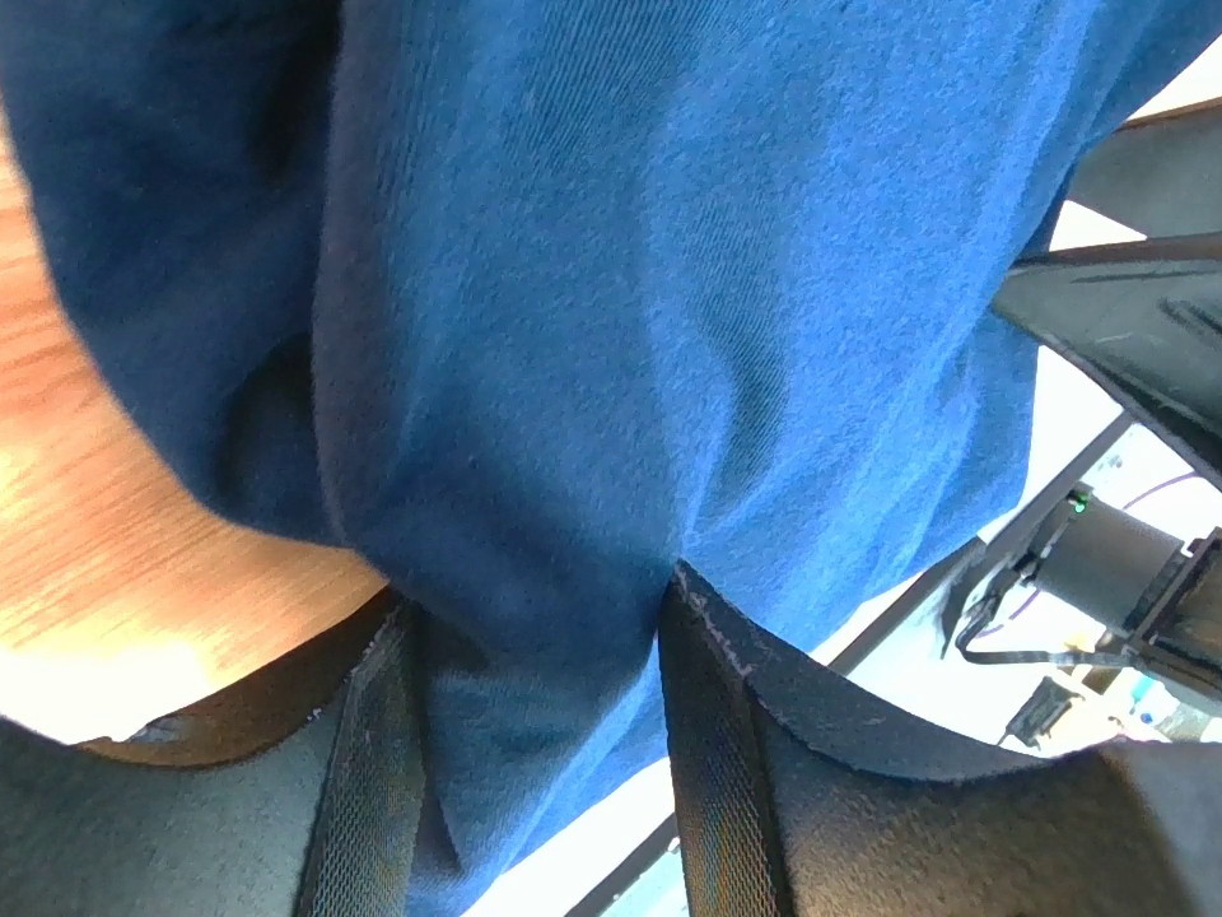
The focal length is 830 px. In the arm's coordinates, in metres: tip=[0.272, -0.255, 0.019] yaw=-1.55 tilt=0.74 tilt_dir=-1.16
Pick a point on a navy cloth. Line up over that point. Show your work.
Navy cloth: at (531, 265)
Going straight down, the gripper lands at: (547, 571)
Error right in the picture ≈ -0.006 m
Error up in the picture ≈ 0.059 m
Picture right, in the arm's axes = (cos(yaw), sin(yaw)) = (cos(-1.55), sin(-1.55)) = (0.021, -1.000)
Picture up, in the arm's axes = (-sin(yaw), cos(yaw)) = (1.000, 0.021)
Move = error right · picture right + error up · picture up = -0.006 · (0.021, -1.000) + 0.059 · (1.000, 0.021) = (0.059, 0.007) m
New position = tip + move = (0.272, -0.255) + (0.059, 0.007) = (0.331, -0.248) m
Length of the move = √(0.059² + 0.007²) = 0.059 m
Lined up already (within 0.02 m)? 0.059 ≥ 0.02, so no
